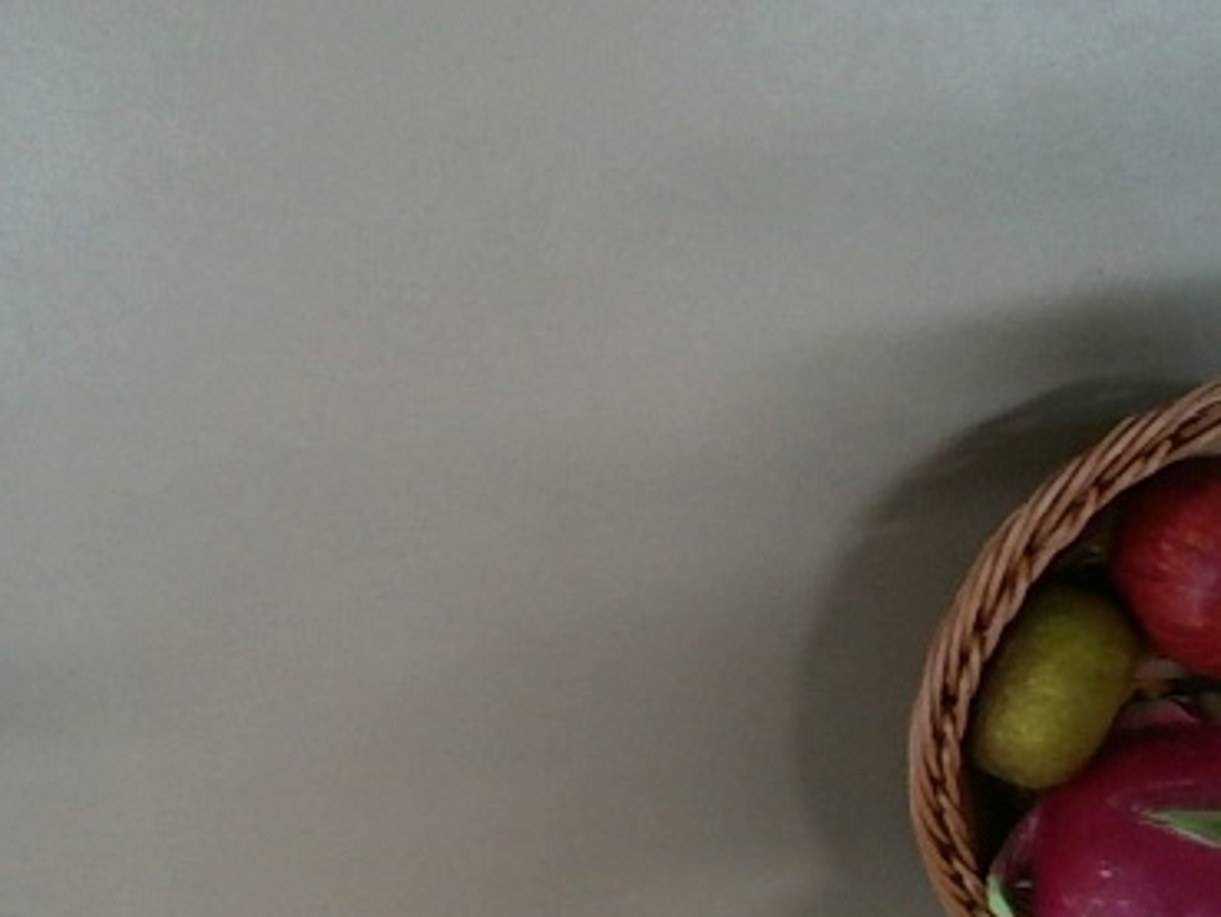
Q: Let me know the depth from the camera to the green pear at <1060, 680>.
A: Around 41.4 centimetres.
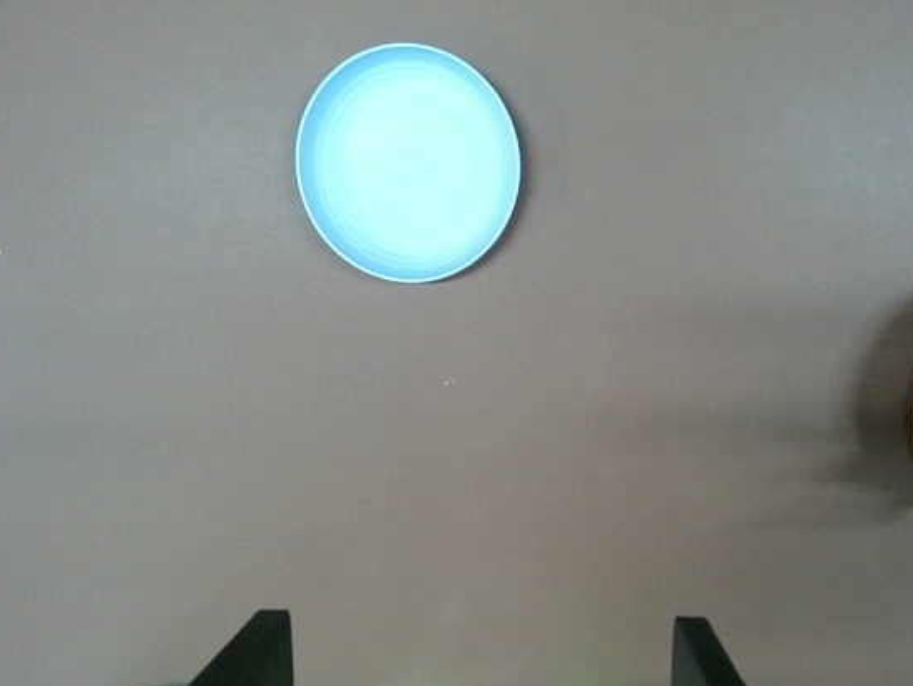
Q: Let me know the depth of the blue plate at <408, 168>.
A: Around 58.4 centimetres.
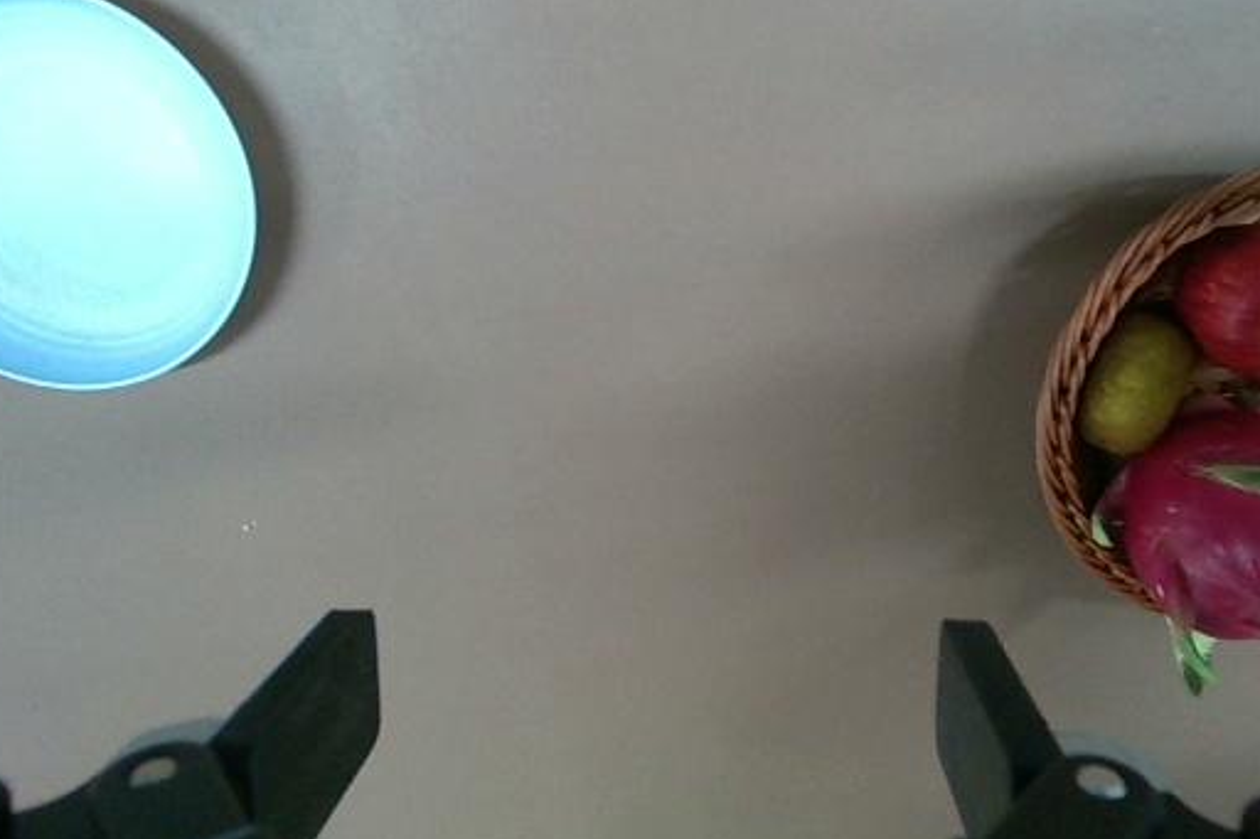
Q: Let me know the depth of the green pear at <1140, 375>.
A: Around 44.6 centimetres.
